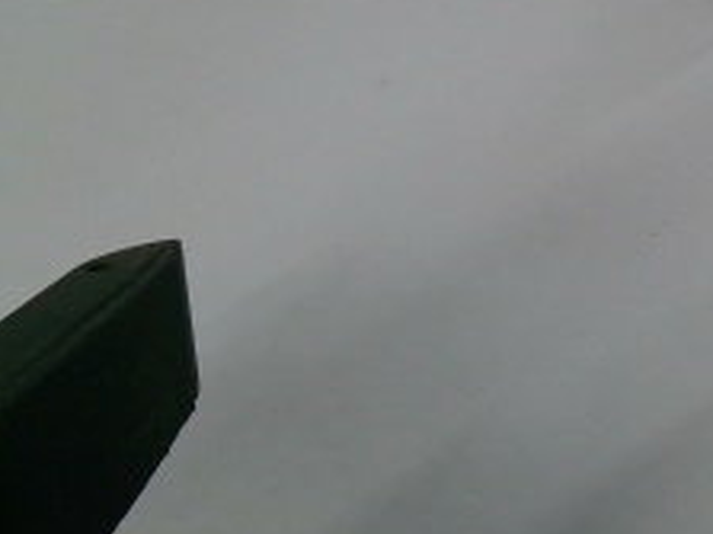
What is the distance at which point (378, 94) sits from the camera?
0.599 ft

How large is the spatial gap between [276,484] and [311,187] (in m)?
0.07

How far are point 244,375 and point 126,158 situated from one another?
70 mm

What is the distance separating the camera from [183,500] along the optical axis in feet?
0.47

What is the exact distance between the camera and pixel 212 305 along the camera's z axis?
0.16 m

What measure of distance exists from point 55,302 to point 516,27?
0.14 meters

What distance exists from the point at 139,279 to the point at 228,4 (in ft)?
0.47

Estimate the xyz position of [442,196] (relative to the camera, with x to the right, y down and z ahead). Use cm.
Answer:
(2.1, -1.7, 16.5)

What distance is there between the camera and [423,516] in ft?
0.44

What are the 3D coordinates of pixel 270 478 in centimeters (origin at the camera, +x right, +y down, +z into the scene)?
(-1.6, 4.2, 14.3)

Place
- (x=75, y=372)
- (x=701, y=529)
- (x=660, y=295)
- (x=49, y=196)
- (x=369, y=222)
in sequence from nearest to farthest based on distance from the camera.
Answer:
1. (x=75, y=372)
2. (x=701, y=529)
3. (x=660, y=295)
4. (x=369, y=222)
5. (x=49, y=196)

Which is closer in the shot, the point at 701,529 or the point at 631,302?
the point at 701,529

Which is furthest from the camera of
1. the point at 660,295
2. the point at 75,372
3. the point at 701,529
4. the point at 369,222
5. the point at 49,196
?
the point at 49,196

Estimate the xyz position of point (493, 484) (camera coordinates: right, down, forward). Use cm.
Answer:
(2.7, 4.2, 13.3)

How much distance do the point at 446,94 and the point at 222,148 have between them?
5.9 cm

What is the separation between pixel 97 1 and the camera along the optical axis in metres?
0.22

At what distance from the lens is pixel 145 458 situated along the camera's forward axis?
8.7cm

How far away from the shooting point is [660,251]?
14.7 centimetres

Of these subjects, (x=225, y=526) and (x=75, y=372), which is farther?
(x=225, y=526)

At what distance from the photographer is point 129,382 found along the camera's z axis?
0.275 feet

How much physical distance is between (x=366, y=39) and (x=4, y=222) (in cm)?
10.2

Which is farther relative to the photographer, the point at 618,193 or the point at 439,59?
the point at 439,59

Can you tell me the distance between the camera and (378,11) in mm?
196
